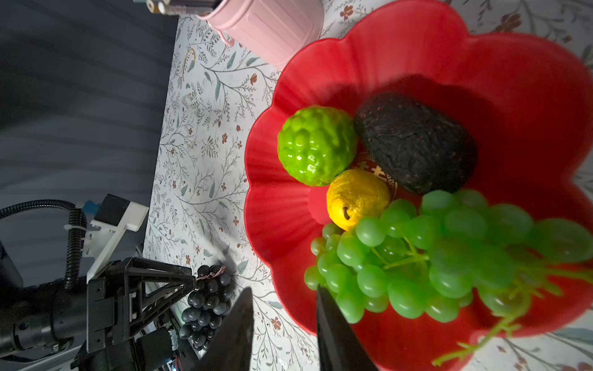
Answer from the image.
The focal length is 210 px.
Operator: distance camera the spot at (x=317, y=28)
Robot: 24.1 centimeters
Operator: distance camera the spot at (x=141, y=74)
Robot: 52.4 centimeters
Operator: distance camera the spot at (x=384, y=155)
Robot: 14.9 centimeters
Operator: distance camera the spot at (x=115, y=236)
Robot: 22.9 centimeters
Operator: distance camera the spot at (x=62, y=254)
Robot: 51.2 centimeters
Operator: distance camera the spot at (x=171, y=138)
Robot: 50.2 centimeters
